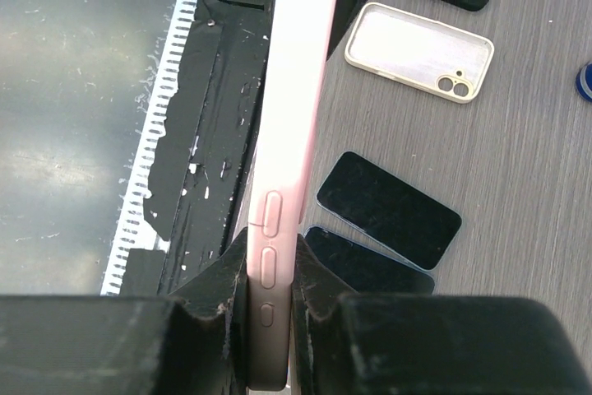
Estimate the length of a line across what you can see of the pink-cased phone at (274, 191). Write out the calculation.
Real size ~ 1.2 cm
Edge pixels: (252, 189), (305, 196)
Apparent size = sqrt((305 - 252)**2 + (196 - 189)**2) = 53 px
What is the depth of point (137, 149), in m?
0.42
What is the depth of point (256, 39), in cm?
42.2
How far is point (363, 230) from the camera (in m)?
0.38
